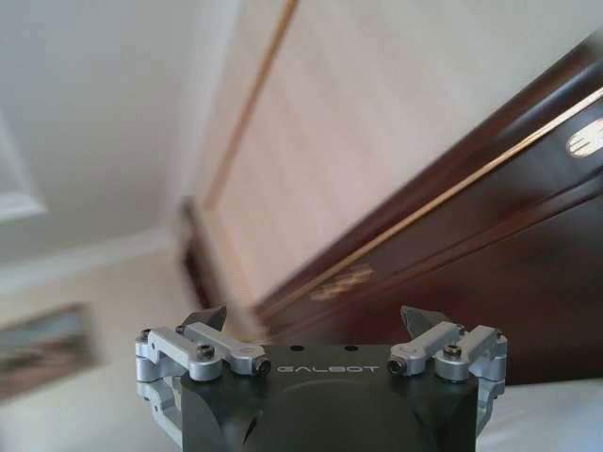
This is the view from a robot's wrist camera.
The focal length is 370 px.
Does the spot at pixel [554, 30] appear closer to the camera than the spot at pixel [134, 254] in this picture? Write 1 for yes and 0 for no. 1
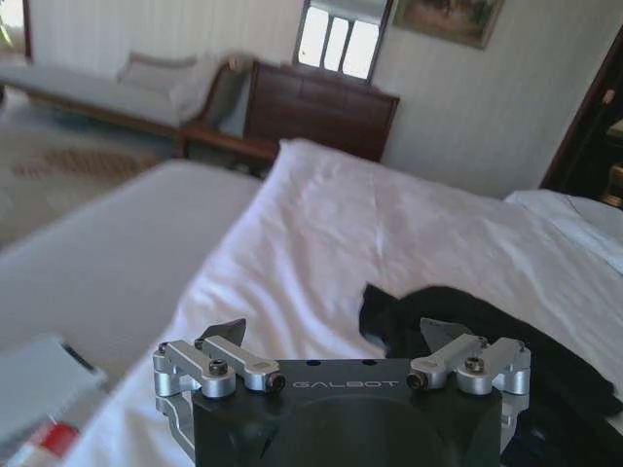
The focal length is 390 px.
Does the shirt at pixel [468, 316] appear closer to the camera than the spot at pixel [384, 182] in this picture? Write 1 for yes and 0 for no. 1
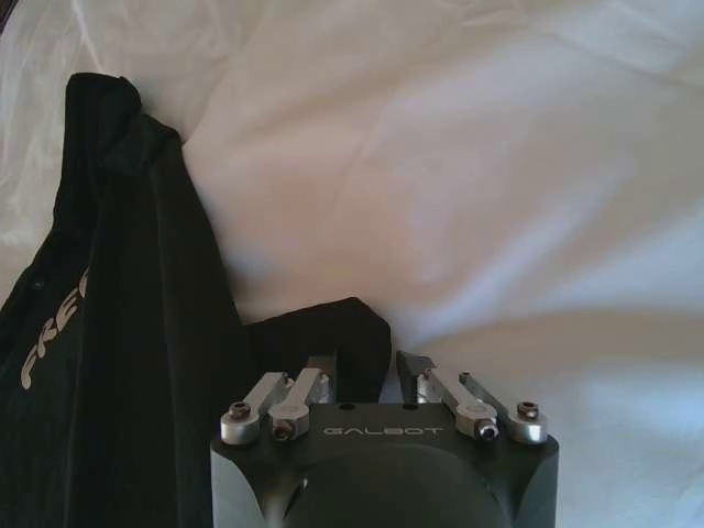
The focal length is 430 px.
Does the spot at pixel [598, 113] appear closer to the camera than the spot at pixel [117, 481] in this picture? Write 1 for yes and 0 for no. 1
